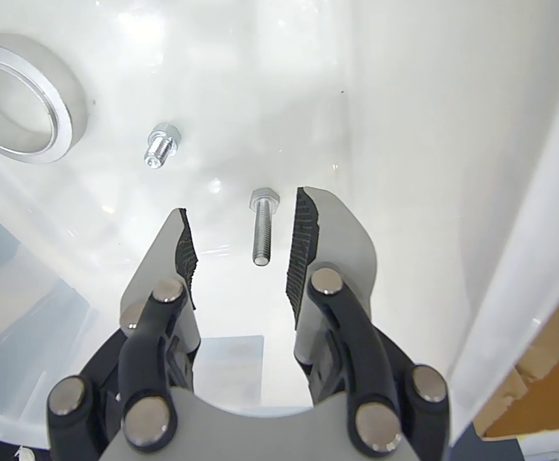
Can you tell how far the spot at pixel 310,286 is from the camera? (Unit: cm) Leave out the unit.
8.7

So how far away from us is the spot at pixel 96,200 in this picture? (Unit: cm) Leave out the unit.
15.5

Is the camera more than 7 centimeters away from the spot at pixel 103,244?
Yes

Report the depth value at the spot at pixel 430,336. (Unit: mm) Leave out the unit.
257

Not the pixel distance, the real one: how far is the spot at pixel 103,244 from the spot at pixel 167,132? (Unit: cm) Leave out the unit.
9.5

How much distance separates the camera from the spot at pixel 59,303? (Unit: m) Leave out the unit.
0.193

